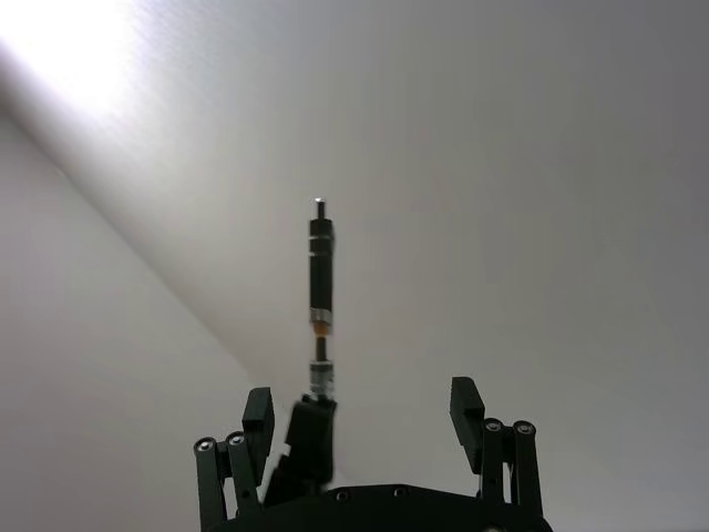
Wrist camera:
Depth reading at the surface at (x=270, y=245)? 593 mm
Depth reading at the surface at (x=157, y=317)? 892 mm
Depth reading at the surface at (x=229, y=416)? 839 mm
Depth reading at the surface at (x=92, y=147)? 805 mm
Depth reading at the surface at (x=655, y=89)? 237 mm
Depth reading at the surface at (x=248, y=143)? 504 mm
camera to the surface at (x=88, y=45) distance pls 621 mm
